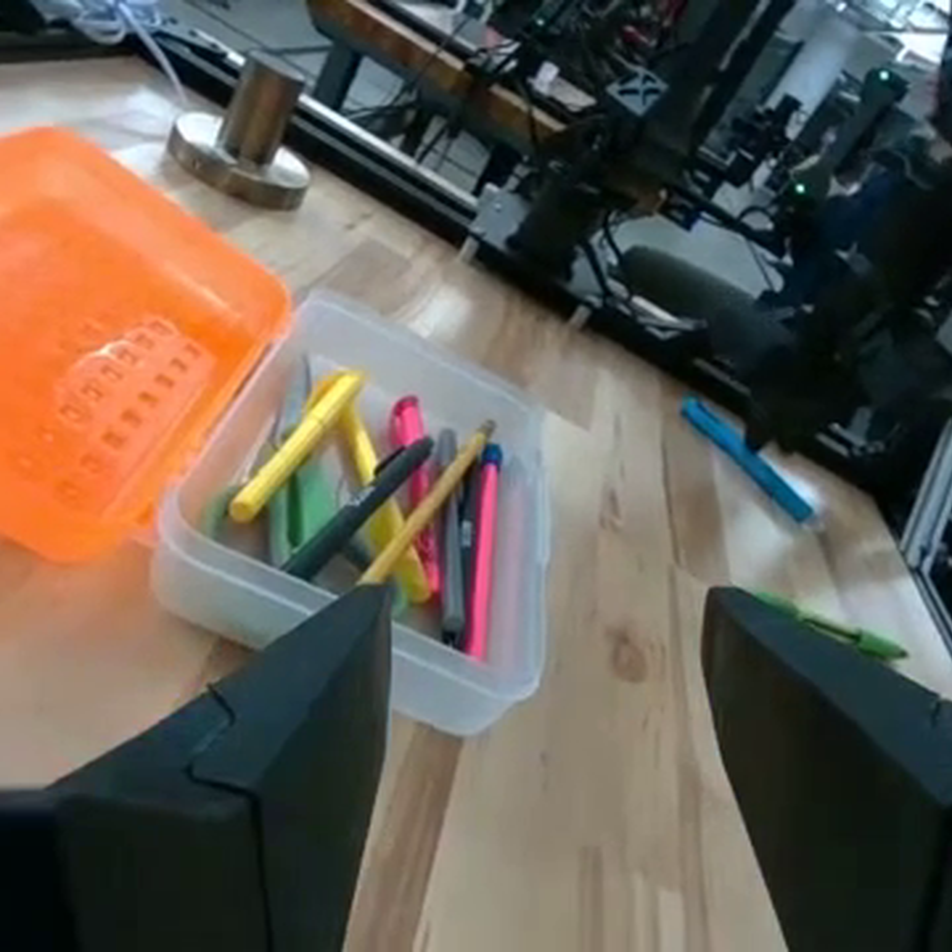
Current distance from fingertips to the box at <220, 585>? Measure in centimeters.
16.8 cm

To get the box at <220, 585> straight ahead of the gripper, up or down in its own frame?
down

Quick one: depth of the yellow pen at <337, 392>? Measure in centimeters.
38.7 cm

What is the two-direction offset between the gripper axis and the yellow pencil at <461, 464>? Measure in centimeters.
2.0 cm to the left, 7.1 cm down

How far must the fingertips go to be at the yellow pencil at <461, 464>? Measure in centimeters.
28.7 cm

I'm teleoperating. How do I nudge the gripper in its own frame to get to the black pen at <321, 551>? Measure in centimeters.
6.6 cm to the left, 6.8 cm down, 17.5 cm forward

